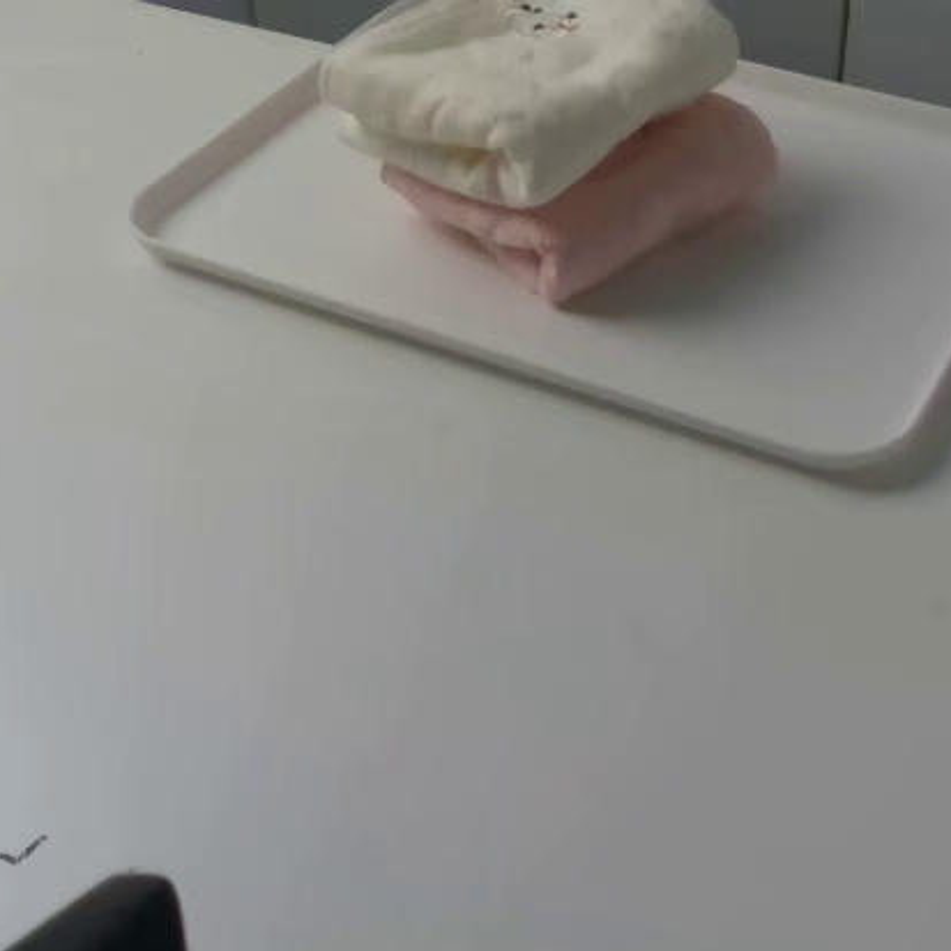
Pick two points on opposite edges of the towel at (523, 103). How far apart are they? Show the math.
Real size: about 15.6 cm
Edge pixels: (330, 103), (691, 103)
Size in the image = 691 - 330 = 361 px
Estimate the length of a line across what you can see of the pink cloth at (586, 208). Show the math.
Real size: about 14.7 cm
Edge pixels: (468, 234), (774, 168)
Size in the image = sqrt((774 - 468)^2 + (234 - 168)^2) = 313 px
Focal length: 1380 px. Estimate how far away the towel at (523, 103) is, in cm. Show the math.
Distance = focal length * real size / size in the image = 1380 * 15.6 / 361 = 59.6 cm
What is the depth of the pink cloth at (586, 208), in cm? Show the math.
Distance = focal length * real size / size in the image = 1380 * 14.7 / 313 = 64.8 cm
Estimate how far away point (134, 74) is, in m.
0.737
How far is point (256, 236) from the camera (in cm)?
64.5
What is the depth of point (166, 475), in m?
0.531
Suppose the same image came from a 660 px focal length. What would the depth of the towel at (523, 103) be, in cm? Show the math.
Distance = focal length * real size / size in the image = 660 * 15.6 / 361 = 28.5 cm
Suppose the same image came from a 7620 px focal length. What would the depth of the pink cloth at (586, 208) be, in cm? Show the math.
Distance = focal length * real size / size in the image = 7620 * 14.7 / 313 = 357.9 cm
